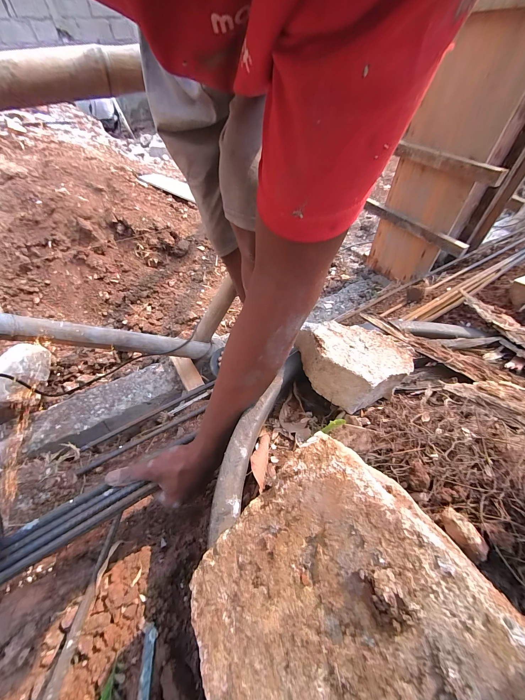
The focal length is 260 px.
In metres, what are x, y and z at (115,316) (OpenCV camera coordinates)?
(-0.613, -0.141, 1.076)

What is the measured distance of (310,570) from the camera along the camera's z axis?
0.467 ft

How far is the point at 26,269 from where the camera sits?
3.433 ft

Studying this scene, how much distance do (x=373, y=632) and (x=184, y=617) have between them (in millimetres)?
256

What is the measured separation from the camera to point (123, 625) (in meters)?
0.261

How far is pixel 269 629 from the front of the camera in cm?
13.9

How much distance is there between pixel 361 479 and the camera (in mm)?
147

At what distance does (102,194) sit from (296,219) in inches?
57.22

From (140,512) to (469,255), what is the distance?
1407 mm

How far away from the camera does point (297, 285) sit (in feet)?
0.714

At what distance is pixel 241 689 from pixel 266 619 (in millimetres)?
33

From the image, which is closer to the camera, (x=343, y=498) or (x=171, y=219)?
(x=343, y=498)

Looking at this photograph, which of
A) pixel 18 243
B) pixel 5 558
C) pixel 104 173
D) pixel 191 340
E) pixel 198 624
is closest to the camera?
pixel 198 624

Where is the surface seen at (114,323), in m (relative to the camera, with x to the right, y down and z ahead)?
(-0.609, -0.108, 1.066)

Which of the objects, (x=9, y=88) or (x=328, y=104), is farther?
(x=9, y=88)

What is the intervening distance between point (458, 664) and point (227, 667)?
117mm

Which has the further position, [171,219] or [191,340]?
[171,219]

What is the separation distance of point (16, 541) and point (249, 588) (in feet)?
1.155

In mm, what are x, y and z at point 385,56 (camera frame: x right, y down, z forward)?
(59, -140, 123)

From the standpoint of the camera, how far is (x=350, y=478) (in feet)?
0.492

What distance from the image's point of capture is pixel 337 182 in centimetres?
16.6

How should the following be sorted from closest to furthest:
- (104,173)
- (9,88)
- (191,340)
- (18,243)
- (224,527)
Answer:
(224,527) → (9,88) → (191,340) → (18,243) → (104,173)

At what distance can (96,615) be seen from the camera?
0.875 feet
